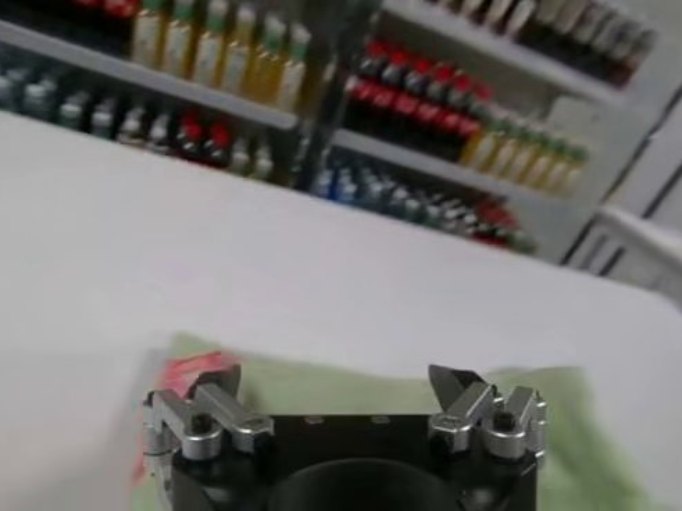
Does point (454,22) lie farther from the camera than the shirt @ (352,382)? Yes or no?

yes

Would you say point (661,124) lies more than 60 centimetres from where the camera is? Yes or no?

yes

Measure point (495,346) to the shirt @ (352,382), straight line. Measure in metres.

0.189 metres

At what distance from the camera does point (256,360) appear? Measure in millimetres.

307 millimetres

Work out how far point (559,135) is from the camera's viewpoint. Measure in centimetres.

146.9 centimetres

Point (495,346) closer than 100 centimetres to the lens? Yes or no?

yes

